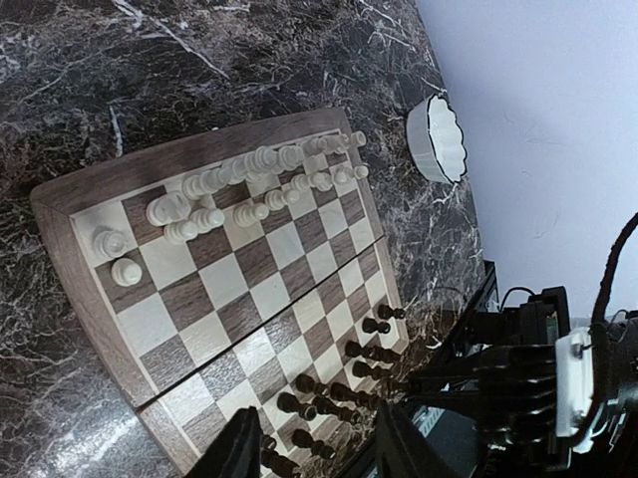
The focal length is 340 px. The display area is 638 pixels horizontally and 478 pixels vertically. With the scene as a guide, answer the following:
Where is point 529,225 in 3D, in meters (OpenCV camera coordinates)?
(0.489, -0.033, 0.655)

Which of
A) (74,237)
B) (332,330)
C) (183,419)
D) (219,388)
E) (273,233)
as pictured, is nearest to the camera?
(74,237)

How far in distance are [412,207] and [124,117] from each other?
379 millimetres

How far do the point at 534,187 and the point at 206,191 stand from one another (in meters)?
0.69

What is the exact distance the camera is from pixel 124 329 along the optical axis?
0.581 ft

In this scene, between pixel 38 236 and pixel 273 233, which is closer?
pixel 38 236

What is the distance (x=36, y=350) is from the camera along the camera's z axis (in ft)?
0.51

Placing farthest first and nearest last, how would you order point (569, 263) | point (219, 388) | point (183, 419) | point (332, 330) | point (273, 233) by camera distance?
point (569, 263)
point (332, 330)
point (273, 233)
point (219, 388)
point (183, 419)

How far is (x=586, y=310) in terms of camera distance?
23.99 inches

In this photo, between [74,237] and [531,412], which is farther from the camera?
[74,237]

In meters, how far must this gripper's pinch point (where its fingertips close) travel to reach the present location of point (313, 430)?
0.22

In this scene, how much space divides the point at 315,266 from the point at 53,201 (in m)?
0.20

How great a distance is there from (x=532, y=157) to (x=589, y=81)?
211mm

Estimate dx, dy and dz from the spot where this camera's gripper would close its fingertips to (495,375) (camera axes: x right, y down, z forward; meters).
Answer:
(0.058, -0.010, 0.002)

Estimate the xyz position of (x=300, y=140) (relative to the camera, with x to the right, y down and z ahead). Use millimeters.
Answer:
(-8, -85, 286)

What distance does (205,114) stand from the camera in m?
0.25

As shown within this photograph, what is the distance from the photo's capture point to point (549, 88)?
0.52 meters

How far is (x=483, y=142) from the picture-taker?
0.66m

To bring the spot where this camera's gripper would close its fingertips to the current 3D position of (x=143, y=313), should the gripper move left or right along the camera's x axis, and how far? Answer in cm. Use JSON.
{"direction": "left", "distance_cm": 10.3}

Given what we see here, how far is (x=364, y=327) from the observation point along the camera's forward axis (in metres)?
0.33

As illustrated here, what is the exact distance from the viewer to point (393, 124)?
1.457 feet

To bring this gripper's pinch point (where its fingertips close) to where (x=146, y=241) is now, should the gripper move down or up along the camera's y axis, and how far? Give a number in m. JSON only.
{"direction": "up", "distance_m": 0.053}

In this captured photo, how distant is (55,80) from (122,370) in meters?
0.19

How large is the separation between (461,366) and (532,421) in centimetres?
10.0

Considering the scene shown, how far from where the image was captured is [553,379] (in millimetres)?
85

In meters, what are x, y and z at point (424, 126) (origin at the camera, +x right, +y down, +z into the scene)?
(0.155, -0.154, 0.432)

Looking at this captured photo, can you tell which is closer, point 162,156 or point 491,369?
point 491,369
